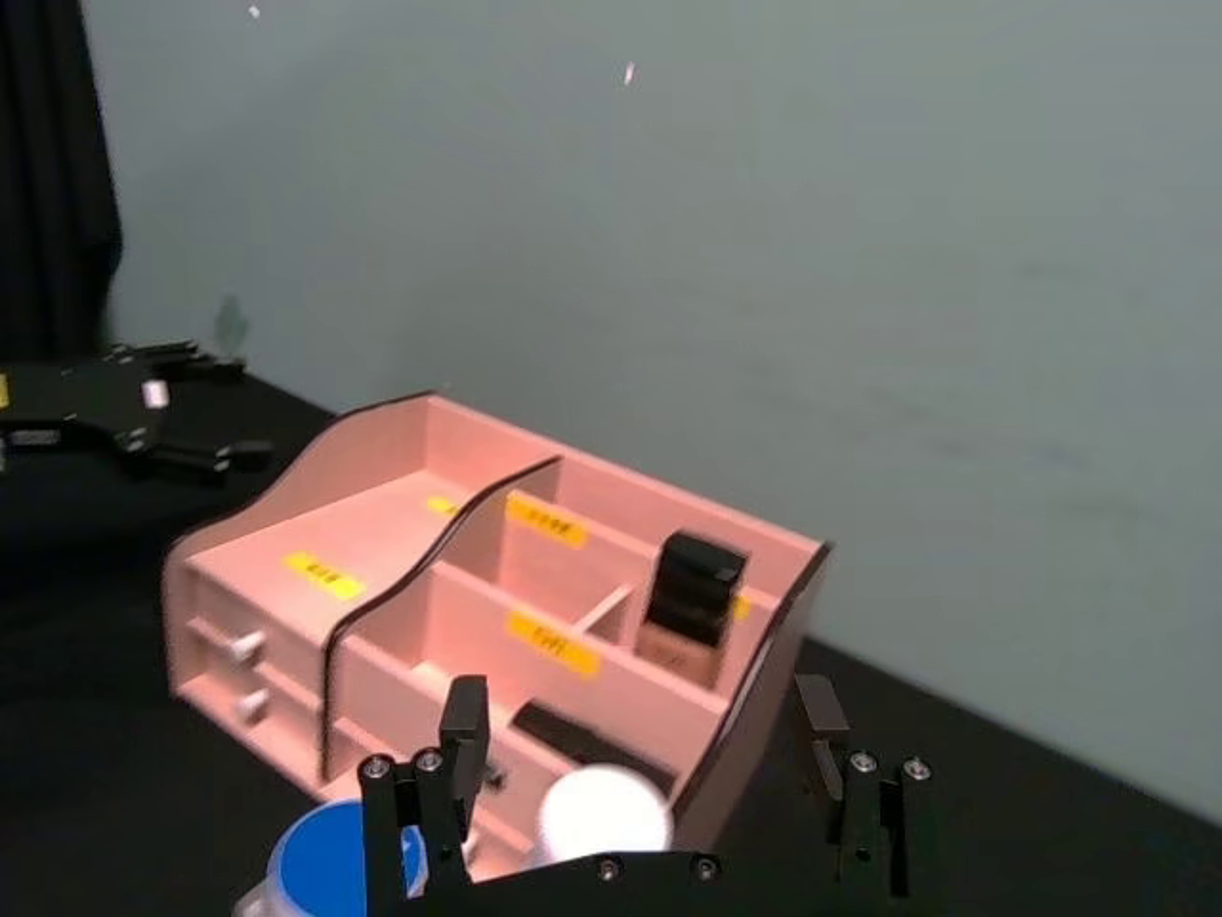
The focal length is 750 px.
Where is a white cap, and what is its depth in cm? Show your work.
Location: (602, 810)
Edges: (537, 819), (667, 802)
Size in the image = sqrt((667 - 537)**2 + (819 - 802)**2) = 131 px
True size ~ 3.7 cm
Depth = focal length * true size / size in the image = 750 * 3.7 / 131 = 21.2 cm
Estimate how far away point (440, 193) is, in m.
0.664
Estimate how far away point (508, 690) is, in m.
0.365
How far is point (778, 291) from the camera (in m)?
0.526
